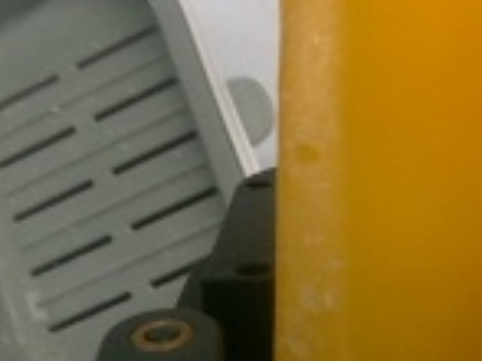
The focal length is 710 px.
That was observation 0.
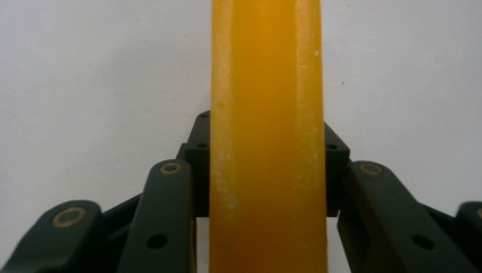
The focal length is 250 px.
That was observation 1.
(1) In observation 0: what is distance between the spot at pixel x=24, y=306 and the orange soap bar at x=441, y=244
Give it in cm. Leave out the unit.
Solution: 15.5
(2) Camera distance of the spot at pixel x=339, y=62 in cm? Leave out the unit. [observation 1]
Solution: 13.5
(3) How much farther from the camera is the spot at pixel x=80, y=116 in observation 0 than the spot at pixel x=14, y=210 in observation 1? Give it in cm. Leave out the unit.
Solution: 8.6
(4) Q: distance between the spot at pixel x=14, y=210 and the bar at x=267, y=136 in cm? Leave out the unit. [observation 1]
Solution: 13.4
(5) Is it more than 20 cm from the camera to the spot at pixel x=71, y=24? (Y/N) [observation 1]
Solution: N
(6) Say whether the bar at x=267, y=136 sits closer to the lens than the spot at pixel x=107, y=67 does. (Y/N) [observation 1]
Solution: Y
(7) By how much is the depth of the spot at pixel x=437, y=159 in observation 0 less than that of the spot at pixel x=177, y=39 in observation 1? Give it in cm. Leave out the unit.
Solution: 6.3
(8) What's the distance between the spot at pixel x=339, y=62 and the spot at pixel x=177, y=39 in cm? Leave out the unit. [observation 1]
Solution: 8.9
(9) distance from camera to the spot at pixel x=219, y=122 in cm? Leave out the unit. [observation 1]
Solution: 7.3
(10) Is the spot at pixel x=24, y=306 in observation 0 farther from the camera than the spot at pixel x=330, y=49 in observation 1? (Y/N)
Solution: Y
